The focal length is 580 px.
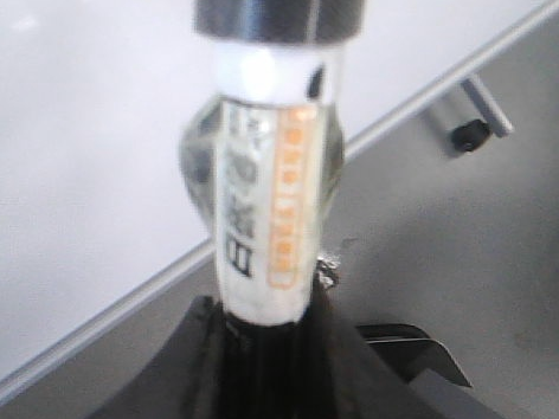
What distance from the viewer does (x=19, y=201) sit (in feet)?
0.69

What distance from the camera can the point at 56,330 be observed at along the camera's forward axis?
27.8 cm

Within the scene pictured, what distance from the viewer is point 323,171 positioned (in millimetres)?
95

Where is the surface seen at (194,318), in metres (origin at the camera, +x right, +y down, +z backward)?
(-0.017, 0.021, -0.113)

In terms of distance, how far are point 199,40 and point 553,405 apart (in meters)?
1.16

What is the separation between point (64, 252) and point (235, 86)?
0.18 metres

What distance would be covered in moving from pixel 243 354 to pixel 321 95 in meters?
0.05

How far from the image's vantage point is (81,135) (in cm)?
20.9

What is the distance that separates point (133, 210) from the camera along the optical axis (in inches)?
10.01

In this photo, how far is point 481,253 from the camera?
1.15 m

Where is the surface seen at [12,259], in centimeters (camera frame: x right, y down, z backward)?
(-10.5, 2.0, -22.7)

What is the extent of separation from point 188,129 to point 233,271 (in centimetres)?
2.7

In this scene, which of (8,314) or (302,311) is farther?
(8,314)

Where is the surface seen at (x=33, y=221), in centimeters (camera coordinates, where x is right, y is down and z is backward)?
(-9.4, 0.5, -22.1)

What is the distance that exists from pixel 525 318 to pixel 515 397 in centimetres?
14.9

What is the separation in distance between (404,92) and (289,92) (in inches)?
10.60

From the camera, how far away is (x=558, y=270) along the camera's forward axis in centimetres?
119.5

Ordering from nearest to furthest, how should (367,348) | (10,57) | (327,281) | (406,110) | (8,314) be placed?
1. (367,348)
2. (10,57)
3. (8,314)
4. (406,110)
5. (327,281)

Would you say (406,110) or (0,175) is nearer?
(0,175)

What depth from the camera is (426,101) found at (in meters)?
0.36

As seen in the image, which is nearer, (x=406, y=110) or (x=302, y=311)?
(x=302, y=311)

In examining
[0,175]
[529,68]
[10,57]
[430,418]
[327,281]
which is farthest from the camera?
[529,68]

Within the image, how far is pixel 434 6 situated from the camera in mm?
299
